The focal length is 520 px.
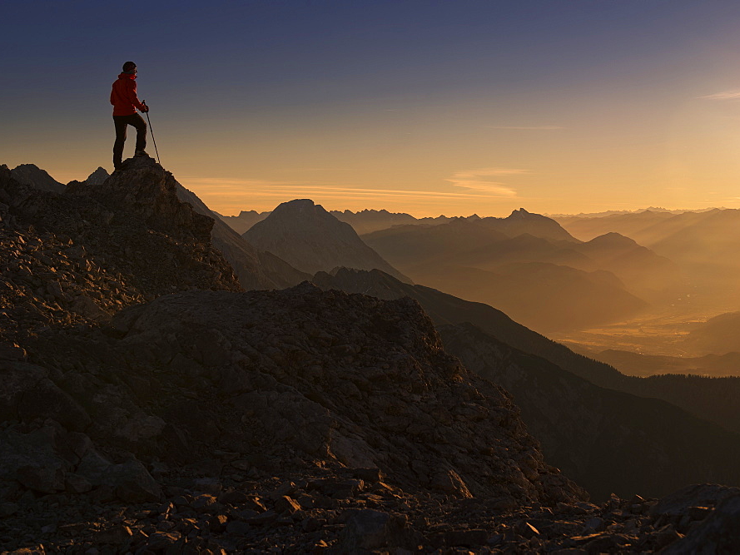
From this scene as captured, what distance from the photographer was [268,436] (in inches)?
498

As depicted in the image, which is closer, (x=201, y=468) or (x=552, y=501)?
(x=201, y=468)

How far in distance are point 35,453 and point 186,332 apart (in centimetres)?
603

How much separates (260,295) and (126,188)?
425 inches

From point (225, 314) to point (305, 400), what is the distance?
4.99m

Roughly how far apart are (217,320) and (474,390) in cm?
957

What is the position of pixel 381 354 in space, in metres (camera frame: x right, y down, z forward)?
(0.40, 2.68, 18.13)

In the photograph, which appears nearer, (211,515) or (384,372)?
(211,515)

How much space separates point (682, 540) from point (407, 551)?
368 cm

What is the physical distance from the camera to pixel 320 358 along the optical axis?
1654 cm

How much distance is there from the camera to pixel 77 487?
30.8 feet

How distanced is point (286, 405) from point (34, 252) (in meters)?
10.6

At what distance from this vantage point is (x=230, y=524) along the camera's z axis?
880 cm

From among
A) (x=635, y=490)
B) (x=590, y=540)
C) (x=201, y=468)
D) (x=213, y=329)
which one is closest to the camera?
(x=590, y=540)

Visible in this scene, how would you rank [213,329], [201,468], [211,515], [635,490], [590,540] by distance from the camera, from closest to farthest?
[590,540], [211,515], [201,468], [213,329], [635,490]

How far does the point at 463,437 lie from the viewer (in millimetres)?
16796

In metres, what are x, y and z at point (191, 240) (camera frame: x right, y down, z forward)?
(-8.80, -1.80, 25.84)

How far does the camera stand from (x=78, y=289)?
1696cm

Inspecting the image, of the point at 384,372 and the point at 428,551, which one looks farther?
the point at 384,372

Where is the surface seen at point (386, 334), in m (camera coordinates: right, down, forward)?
(0.63, 2.15, 19.85)

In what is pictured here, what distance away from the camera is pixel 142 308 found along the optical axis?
1735cm

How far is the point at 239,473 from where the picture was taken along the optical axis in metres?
11.1

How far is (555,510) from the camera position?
1076 cm
